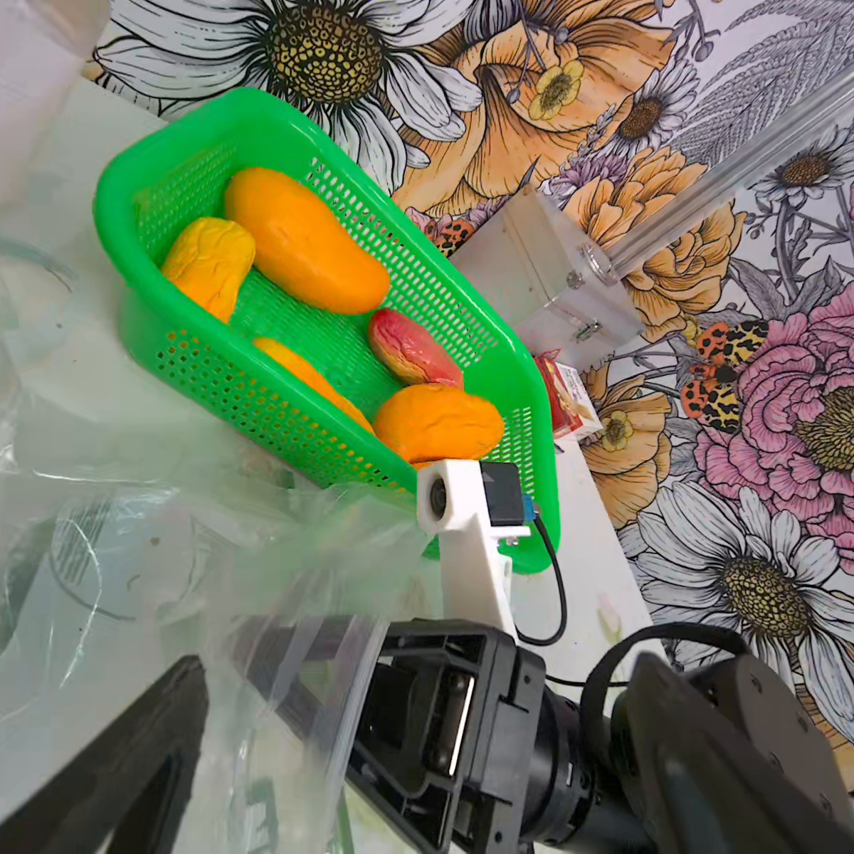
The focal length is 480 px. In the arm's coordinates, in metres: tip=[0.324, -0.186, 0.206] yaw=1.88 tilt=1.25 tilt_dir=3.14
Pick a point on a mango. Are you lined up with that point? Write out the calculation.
Mango: at (403, 342)
Spot straight below the gripper: (114, 758)
Error right in the image: about 0.132 m
Error up in the image: about 0.315 m
Image right, in the arm's axes = (cos(yaw), sin(yaw)) = (cos(1.88), sin(1.88)) = (-0.304, 0.953)
Image up, in the arm's axes = (-sin(yaw), cos(yaw)) = (-0.953, -0.304)
Move = error right * image right + error up * image up = 0.132 * (-0.304, 0.953) + 0.315 * (-0.953, -0.304) = (-0.340, 0.030) m
Goal = tip + move = (0.324, -0.186) + (-0.340, 0.030) = (-0.016, -0.156) m
Length of the move = sqrt((-0.340)^2 + 0.030^2) = 0.341 m
Lined up (within 0.02 m)? 0.341 >= 0.02, so no
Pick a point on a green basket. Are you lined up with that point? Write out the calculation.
Green basket: at (165, 179)
Spot straight below the gripper: (114, 758)
Error right in the image: about -0.087 m (measured in the arm's xy plane; from this camera angle, the point appears right of the landing spot)
Error up in the image: about 0.258 m
Image right, in the arm's axes = (cos(yaw), sin(yaw)) = (cos(1.88), sin(1.88)) = (-0.304, 0.953)
Image up, in the arm's axes = (-sin(yaw), cos(yaw)) = (-0.953, -0.304)
Move = error right * image right + error up * image up = -0.087 * (-0.304, 0.953) + 0.258 * (-0.953, -0.304) = (-0.219, -0.161) m
Goal = tip + move = (0.324, -0.186) + (-0.219, -0.161) = (0.105, -0.347) m
Length of the move = sqrt((-0.219)^2 + (-0.161)^2) = 0.272 m
Lined up (within 0.02 m)? 0.272 >= 0.02, so no
